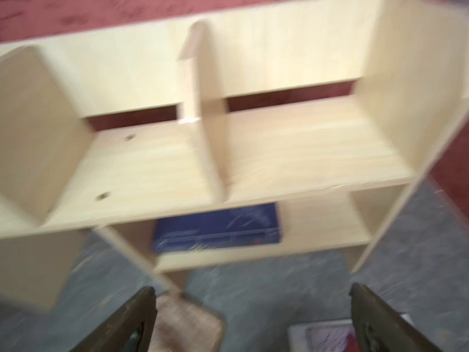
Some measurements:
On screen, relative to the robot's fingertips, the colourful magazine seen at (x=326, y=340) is lower.
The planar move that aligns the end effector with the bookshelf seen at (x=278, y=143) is 32 mm right and 12 mm up.
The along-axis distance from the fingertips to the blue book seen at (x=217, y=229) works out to 170 mm.
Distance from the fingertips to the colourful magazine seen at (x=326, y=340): 315 mm.
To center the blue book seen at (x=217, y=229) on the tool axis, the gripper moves 49 mm left and 103 mm down.
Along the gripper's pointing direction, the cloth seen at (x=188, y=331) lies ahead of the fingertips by 138 mm.
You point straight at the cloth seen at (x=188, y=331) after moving 103 mm left and 274 mm down.
